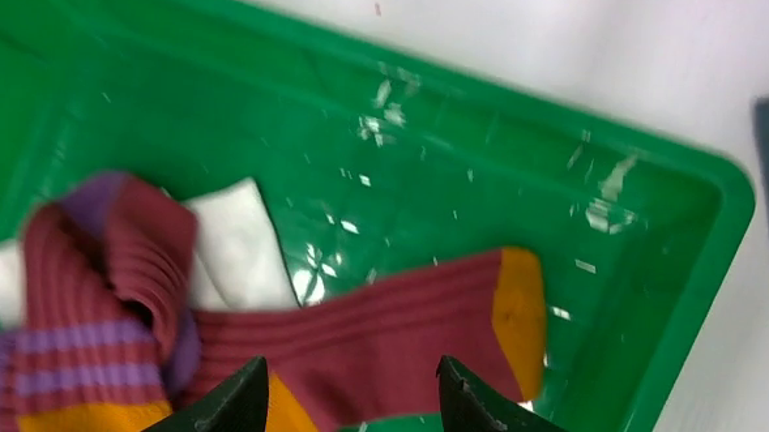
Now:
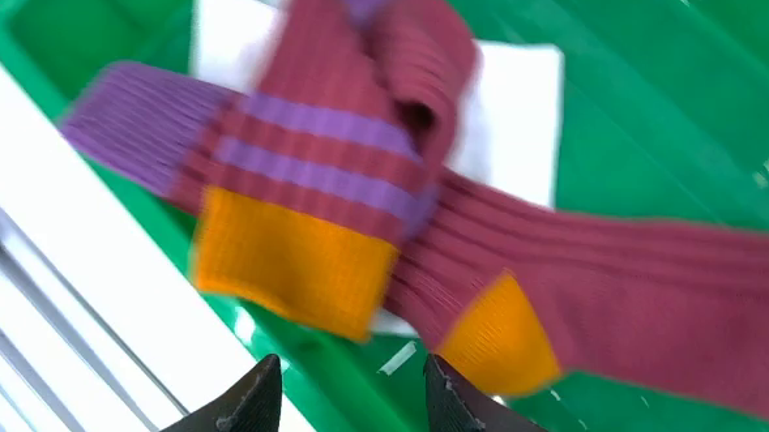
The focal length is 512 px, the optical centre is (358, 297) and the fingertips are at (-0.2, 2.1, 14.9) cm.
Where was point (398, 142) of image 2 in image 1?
[131, 333]
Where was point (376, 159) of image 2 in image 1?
[121, 350]
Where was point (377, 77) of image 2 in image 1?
[103, 285]
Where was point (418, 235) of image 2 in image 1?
[197, 374]
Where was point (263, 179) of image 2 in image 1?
[57, 392]
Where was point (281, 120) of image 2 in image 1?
[53, 345]
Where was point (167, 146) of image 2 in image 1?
out of view
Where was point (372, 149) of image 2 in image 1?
[114, 344]
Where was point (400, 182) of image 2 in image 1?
[143, 360]
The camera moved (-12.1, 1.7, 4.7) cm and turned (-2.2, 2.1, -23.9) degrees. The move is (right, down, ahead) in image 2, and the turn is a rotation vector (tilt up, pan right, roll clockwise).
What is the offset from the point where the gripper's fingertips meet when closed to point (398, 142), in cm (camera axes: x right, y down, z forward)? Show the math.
Same point in image 1: (131, 333)
Lens distortion: small
Without the rotation = (131, 333) rotated by (2.2, -2.1, 23.9) degrees = (117, 214)
Shift in x = 117 − 398 = -281 px
Pixels from centre = 117 − 358 = -241 px
Depth = (focal length × move right − pixels from centre × move ahead) / shift = (512 × (-12.1) − (-241) × 4.7) / (-281) = (-6195.2 − (-1132.7)) / (-281) = -5062.5 / (-281) = 18.0 cm
Right of the camera = (x − centre x) × depth / focal length = (398 − 358) × 18.0 / 512 = 1.4 cm
Down from the camera = (y − centre y) × depth / focal length = (142 − 297) × 18.0 / 512 = -5.4 cm
From the fingertips = (right, down, depth) − fingertips = (1.4, -5.4, 18.0) − (-0.2, 2.1, 14.9) = (1.6, -7.5, 3.1) cm
Would the fingertips close on that exact spot? no
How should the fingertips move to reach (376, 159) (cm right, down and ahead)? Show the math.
Same point in image 1: (121, 350)
Lens distortion: small
Without the rotation = (121, 350) rotated by (2.2, -2.1, 23.9) degrees = (101, 225)
Shift in x = 101 − 376 = -275 px
Pixels from centre = 101 − 358 = -257 px
Depth = (focal length × move right − pixels from centre × move ahead) / shift = (512 × (-12.1) − (-257) × 4.7) / (-275) = (-6195.2 − (-1207.9)) / (-275) = -4987.3 / (-275) = 18.1 cm
Right of the camera = (x − centre x) × depth / focal length = (376 − 358) × 18.1 / 512 = 0.6 cm
Down from the camera = (y − centre y) × depth / focal length = (159 − 297) × 18.1 / 512 = -4.9 cm
From the fingertips = (right, down, depth) − fingertips = (0.6, -4.9, 18.1) − (-0.2, 2.1, 14.9) = (0.8, -7.0, 3.2) cm
Would the fingertips close on that exact spot? no
